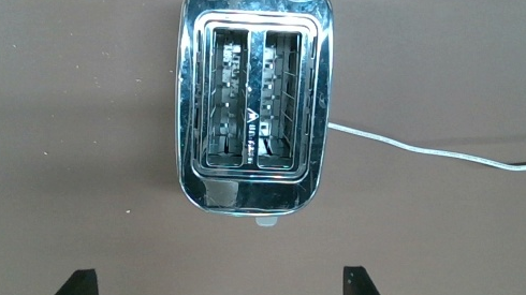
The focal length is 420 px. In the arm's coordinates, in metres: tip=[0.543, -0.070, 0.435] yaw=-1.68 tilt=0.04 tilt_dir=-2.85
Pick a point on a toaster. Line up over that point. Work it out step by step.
Toaster: pixel (254, 122)
Spot straight below the gripper: (231, 128)
Error right in the image ~ 0.025 m
Error up in the image ~ 0.020 m
Image right, in the arm's axes = (cos(yaw), sin(yaw)) = (cos(-1.68), sin(-1.68)) = (-0.109, -0.994)
Image up, in the arm's axes = (-sin(yaw), cos(yaw)) = (0.994, -0.109)
Move = error right * image right + error up * image up = 0.025 * (-0.109, -0.994) + 0.020 * (0.994, -0.109) = (0.017, -0.027) m
Goal = tip + move = (0.543, -0.070) + (0.017, -0.027) = (0.560, -0.097) m
Length of the move = sqrt(0.017**2 + (-0.027)**2) = 0.032 m
Lined up already (within 0.02 m)? 0.032 >= 0.02, so no
